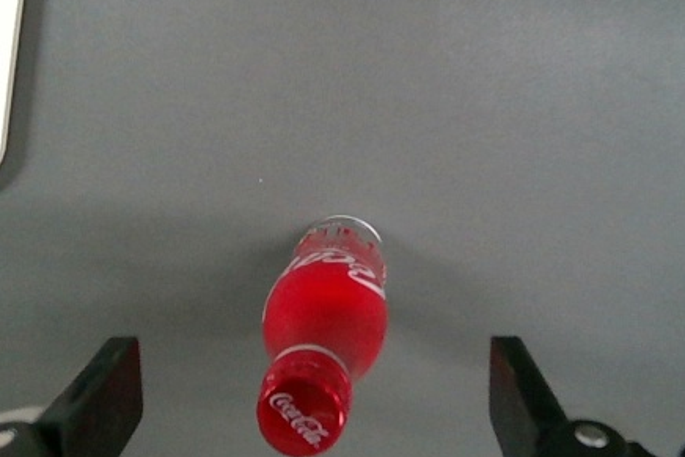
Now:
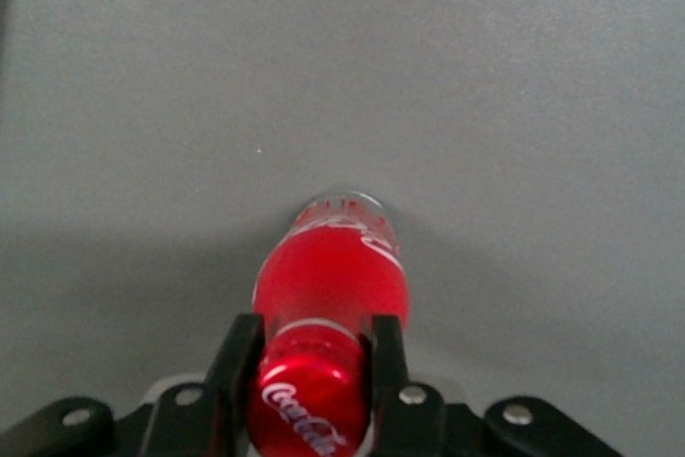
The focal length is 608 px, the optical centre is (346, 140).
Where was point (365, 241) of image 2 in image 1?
[351, 274]
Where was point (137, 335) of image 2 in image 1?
[156, 337]
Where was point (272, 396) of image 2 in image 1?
[276, 402]
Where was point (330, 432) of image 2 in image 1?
[317, 427]
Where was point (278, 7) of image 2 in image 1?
[277, 55]
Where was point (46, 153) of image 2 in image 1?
[75, 181]
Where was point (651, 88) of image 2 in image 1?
[600, 127]
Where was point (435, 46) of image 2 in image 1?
[414, 90]
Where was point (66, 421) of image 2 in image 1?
on the gripper
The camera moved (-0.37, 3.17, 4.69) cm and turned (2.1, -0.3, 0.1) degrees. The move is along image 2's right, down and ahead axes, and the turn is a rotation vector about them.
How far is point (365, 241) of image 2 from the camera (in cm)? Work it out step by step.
In image 1: (351, 274)
Lens distortion: small
With the camera's turn undone = (351, 274) rotated by (-2.1, 0.3, -0.1) degrees = (354, 298)
Parallax in y = 298 - 241 = 57 px
Pixels from centre = 298 - 140 = 158 px
Depth = (focal length × move down - pixels from centre × move ahead) / parallax = (608 × 3.17 - 158 × 4.69) / 57 = (1927.36 - 741.02) / 57 = 1186.34 / 57 = 20.8 cm
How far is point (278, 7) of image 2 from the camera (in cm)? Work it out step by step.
In image 1: (277, 55)
Lens distortion: small
With the camera's turn undone = (277, 55) rotated by (-2.1, 0.3, -0.1) degrees = (280, 78)
Parallax in y = 78 - 7 = 71 px
Pixels from centre = 78 - 140 = -62 px
Depth = (focal length × move down - pixels from centre × move ahead) / parallax = (608 × 3.17 - (-62) × 4.69) / 71 = (1927.36 - (-290.78)) / 71 = 2218.14 / 71 = 31.2 cm
